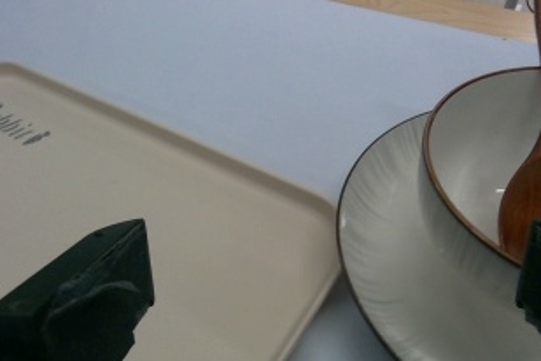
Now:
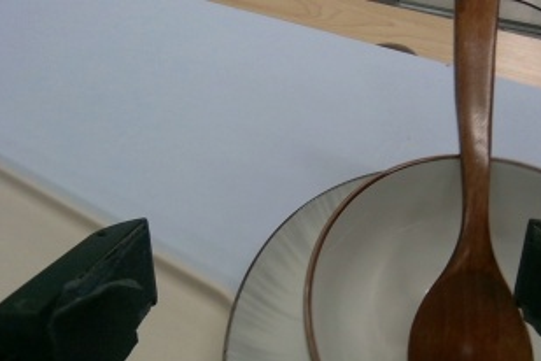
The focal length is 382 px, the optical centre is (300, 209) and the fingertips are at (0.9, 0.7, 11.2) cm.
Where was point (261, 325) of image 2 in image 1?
[361, 219]
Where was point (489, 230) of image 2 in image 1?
out of view
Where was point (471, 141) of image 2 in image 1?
out of view
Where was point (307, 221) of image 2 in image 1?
[394, 141]
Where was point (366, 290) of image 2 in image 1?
[453, 187]
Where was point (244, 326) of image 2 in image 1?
[351, 215]
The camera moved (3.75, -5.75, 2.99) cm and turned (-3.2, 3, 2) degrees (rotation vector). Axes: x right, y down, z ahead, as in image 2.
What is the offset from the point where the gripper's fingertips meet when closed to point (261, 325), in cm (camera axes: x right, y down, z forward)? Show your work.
Match in image 1: (361, 219)
Lens distortion: small
With the camera's turn undone = (361, 219) rotated by (3.2, -3, -2) degrees = (341, 196)
Shift in y = 196 - 325 = -129 px
Pixels from centre = 196 - 209 = -13 px
Depth = (focal length · move down - pixels from centre · move ahead) / shift = (382 · (-5.75) - (-13) · 2.99) / (-129) = (-2196.5 - (-38.87)) / (-129) = -2157.63 / (-129) = 16.7 cm
Right of the camera = (x - centre x) · depth / focal length = (261 - 300) · 16.7 / 382 = -1.7 cm
Down from the camera = (y - centre y) · depth / focal length = (325 - 209) · 16.7 / 382 = 5.1 cm
Offset = (right, down, depth) - fingertips = (-1.7, 5.1, 16.7) - (0.9, 0.7, 11.2) = (-2.6, 4.4, 5.5) cm
Between the fingers? no
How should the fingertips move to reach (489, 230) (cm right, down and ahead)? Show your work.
Match in image 1: out of view, so can't triangulate
Depth by eye ≈ 13.3 cm
Right of the camera = (x - centre x) · depth / focal length = (489 - 300) · 13.3 / 382 = 6.6 cm
Down from the camera = (y - centre y) · depth / focal length = (230 - 209) · 13.3 / 382 = 0.7 cm
Offset = (right, down, depth) - fingertips = (6.6, 0.7, 13.3) - (0.9, 0.7, 11.2) = (5.7, 0.0, 2.1) cm
Between the fingers? no
